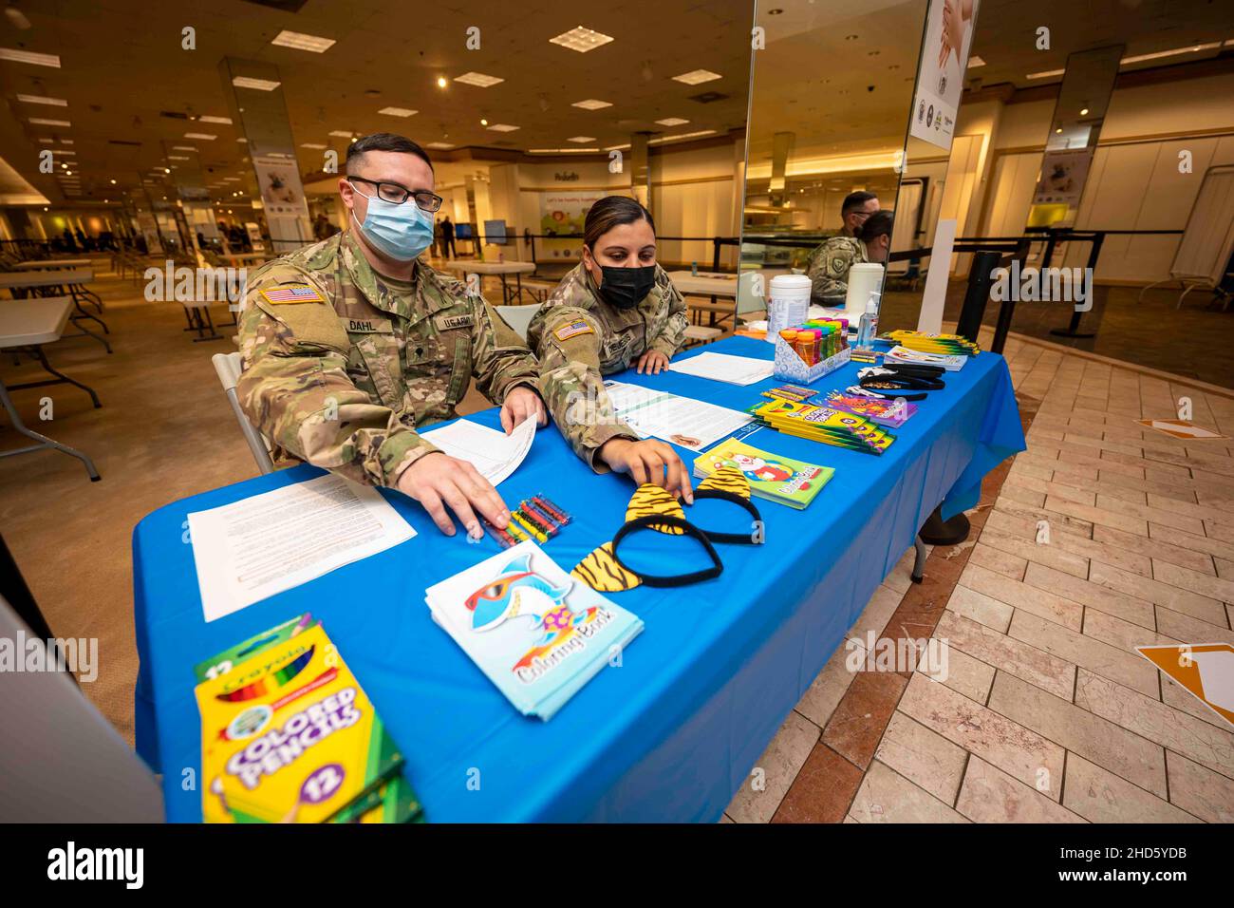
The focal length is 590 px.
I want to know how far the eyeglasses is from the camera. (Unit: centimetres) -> 100.7
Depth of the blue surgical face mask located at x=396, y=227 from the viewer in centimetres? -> 99.8
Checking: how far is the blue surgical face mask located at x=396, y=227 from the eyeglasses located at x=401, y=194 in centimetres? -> 6.1
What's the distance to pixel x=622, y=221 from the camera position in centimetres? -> 122.7
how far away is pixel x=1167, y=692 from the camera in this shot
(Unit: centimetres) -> 105.0
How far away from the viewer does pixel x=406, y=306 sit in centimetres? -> 107.3
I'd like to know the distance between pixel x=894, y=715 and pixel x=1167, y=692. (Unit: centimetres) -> 50.2
